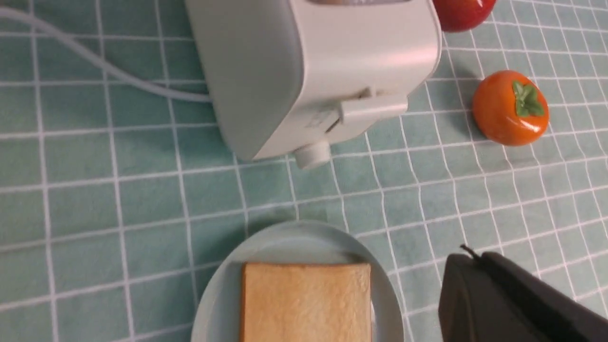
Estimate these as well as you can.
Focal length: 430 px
Checking: how far is the surface at (69, 44) from the surface at (270, 42)? Answer in a sentence.

Measured point to point, the surface at (69, 44) and the surface at (270, 42) are 185 mm apart.

Of the two, the surface at (304, 157) and the surface at (270, 42), which one is farther back? Answer in a sentence.

Comparing the surface at (270, 42) and the surface at (304, 157), the more distant object is the surface at (304, 157).

Judging from the image, how far is the surface at (397, 50) from the surface at (32, 34)? Answer in a sentence.

The vector from the surface at (397, 50) to the surface at (32, 34) has a length of 279 mm.

For this image, determine the depth of the surface at (53, 322). Answer in a sentence.

Seen from the camera, the surface at (53, 322) lies at a depth of 296 mm.

